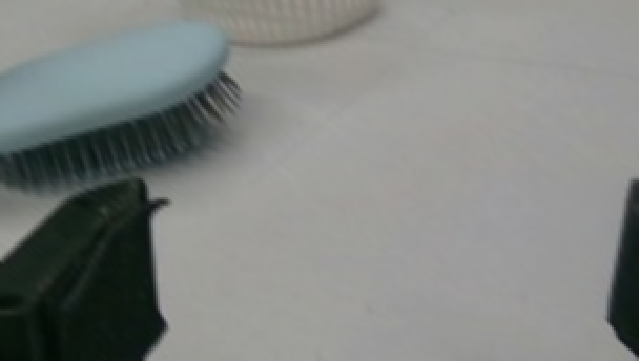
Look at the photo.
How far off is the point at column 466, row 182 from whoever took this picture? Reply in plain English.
The point at column 466, row 182 has a depth from the camera of 9.8 inches.

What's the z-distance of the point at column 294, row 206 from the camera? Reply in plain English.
The distance between the lens and the point at column 294, row 206 is 9.8 inches.

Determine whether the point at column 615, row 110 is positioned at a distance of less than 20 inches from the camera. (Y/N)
Y.

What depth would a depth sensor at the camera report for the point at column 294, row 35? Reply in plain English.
The z-distance from the camera to the point at column 294, row 35 is 14.6 inches.

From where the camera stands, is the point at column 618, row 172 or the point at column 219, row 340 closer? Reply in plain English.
Measured from the camera, the closer of the point at column 618, row 172 and the point at column 219, row 340 is the point at column 219, row 340.

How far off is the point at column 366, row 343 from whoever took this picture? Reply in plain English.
The point at column 366, row 343 sits 7.5 inches from the camera.

